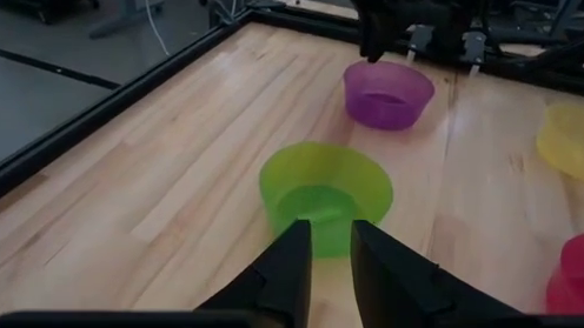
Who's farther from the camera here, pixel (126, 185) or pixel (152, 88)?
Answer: pixel (152, 88)
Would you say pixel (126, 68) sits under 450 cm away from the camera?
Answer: Yes.
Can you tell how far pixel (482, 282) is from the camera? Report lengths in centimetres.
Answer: 32.0
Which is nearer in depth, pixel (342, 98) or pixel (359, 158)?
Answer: pixel (359, 158)
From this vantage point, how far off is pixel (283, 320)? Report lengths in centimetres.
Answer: 5.6
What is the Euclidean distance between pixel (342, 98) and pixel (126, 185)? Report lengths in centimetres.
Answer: 30.9
